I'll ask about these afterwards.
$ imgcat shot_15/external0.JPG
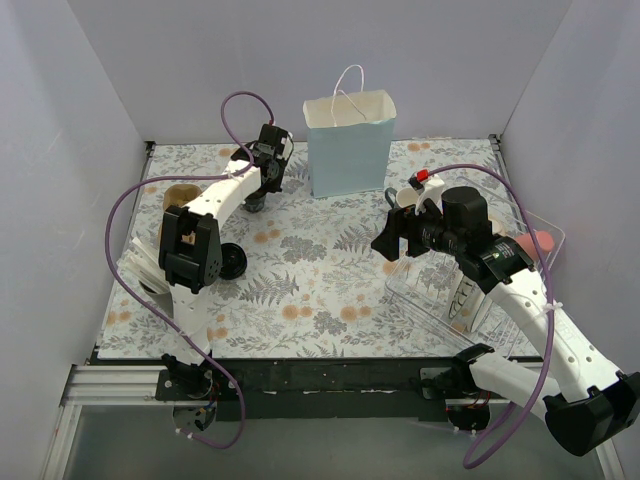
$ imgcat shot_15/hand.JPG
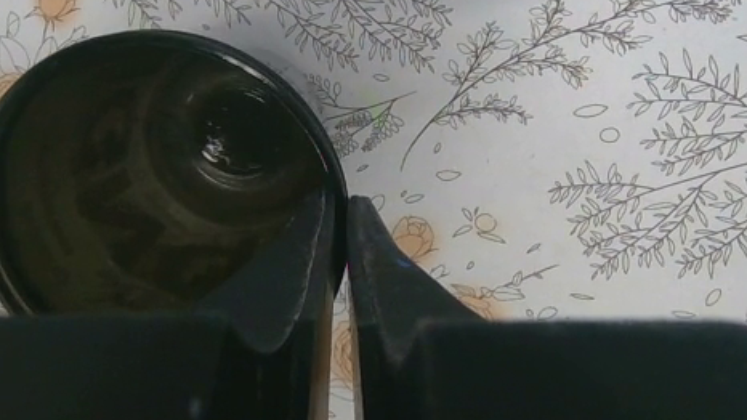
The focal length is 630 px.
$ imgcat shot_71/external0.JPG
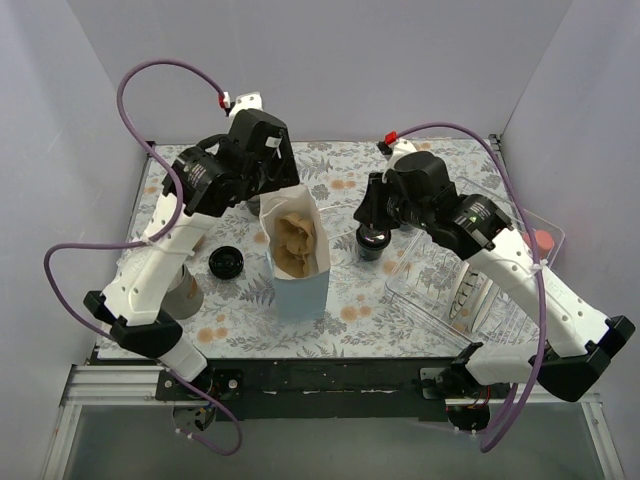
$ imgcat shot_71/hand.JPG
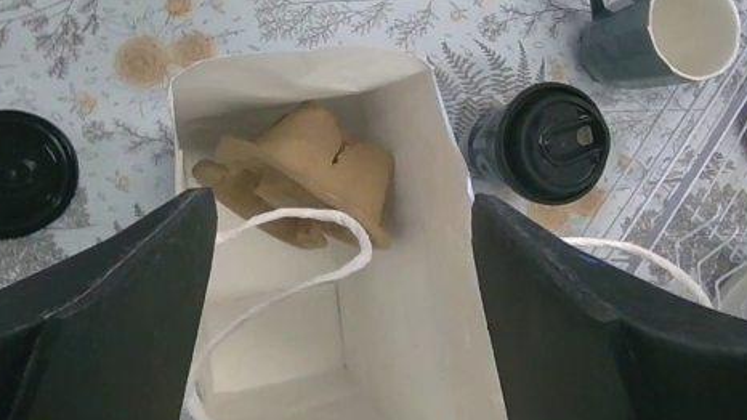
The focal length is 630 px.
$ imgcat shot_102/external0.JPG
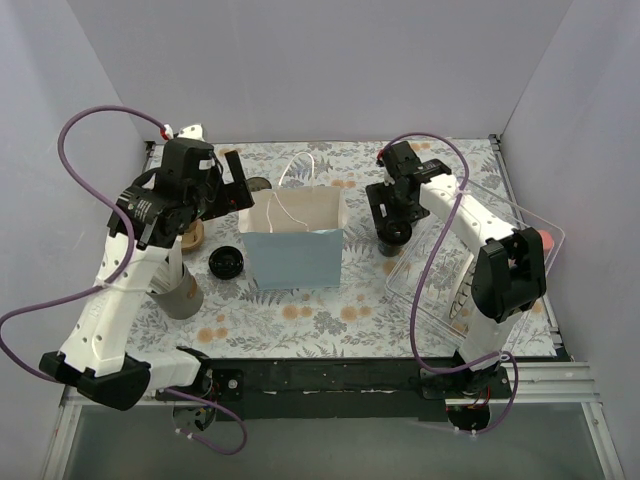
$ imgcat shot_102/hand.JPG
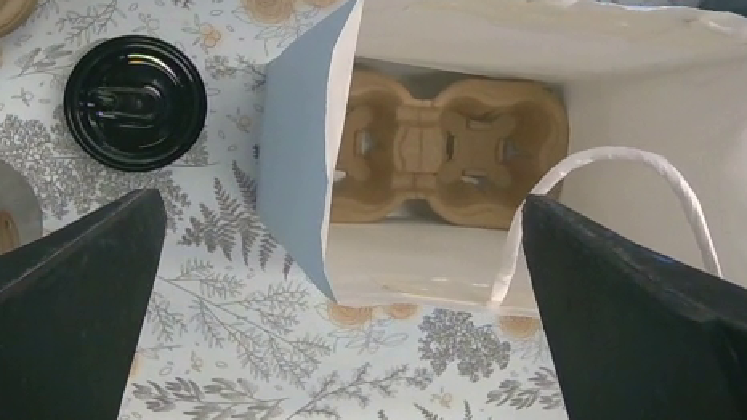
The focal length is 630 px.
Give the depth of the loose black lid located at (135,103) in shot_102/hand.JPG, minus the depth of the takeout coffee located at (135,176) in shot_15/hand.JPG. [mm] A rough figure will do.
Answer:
223 millimeters
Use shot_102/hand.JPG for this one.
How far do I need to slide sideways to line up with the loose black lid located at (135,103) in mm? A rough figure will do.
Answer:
Left: 142 millimeters
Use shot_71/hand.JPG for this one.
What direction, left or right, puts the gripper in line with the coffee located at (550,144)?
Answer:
Right
